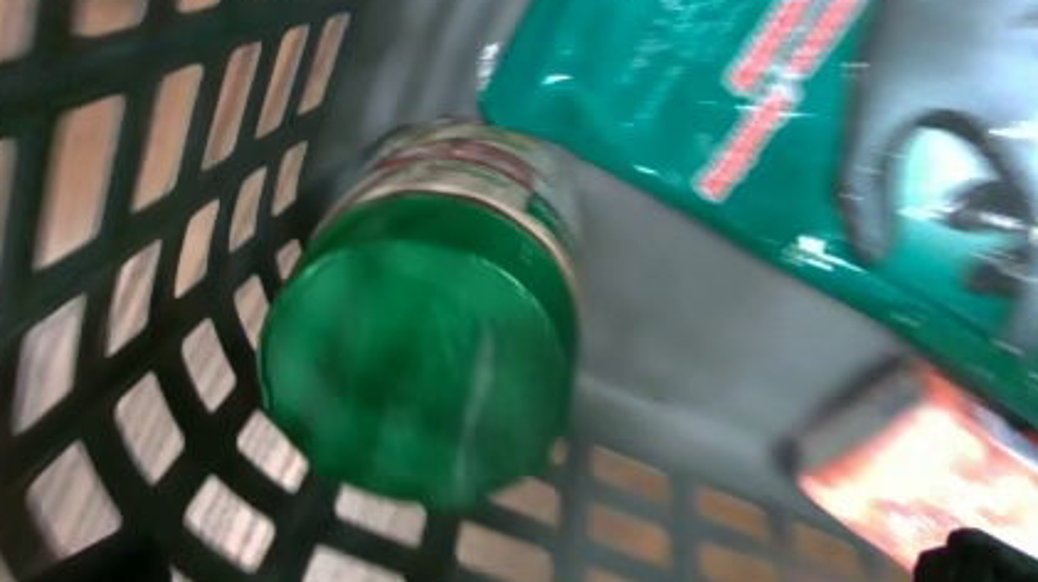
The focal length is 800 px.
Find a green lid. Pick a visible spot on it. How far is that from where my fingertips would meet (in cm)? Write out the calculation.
Where the fingertips would meet: at (548, 573), depth ~ 9.5 cm
Green lid: at (420, 326), depth ~ 15.5 cm
Forward = object depth - fingertip depth = 15.5 - 9.5 = 6.0 cm
Right of the fingertips ~ -2.5 cm
Down from the fingertips ~ -2.7 cm
Total distance = sqrt(forward**2 + right**2 + down**2) = sqrt(6.0**2 + (-2.5)**2 + (-2.7)**2) = 7.0 cm
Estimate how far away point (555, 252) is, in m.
0.173
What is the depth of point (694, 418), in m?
0.260
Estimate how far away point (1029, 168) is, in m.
0.202
